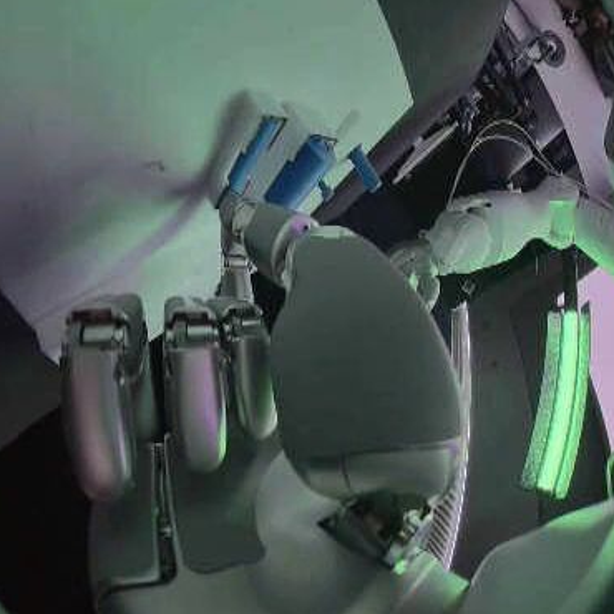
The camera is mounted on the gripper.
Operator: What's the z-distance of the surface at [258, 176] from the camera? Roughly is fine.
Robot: I'd say 5 inches.
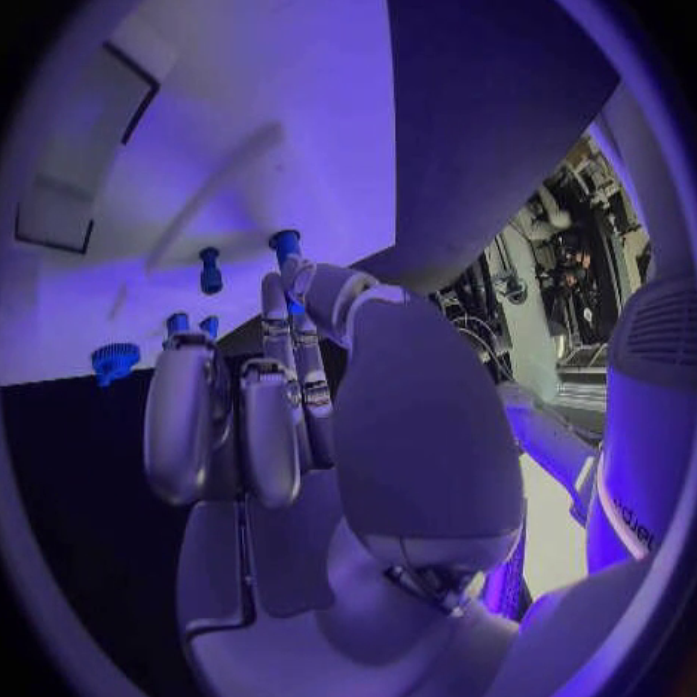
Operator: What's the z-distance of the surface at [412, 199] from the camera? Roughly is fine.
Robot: I'd say 5 inches.
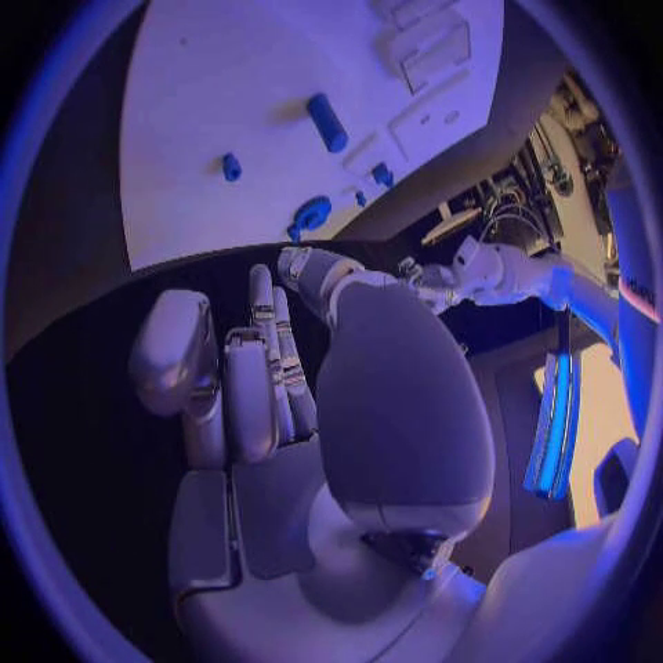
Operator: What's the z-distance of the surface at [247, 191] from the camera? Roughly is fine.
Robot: I'd say 6 inches.
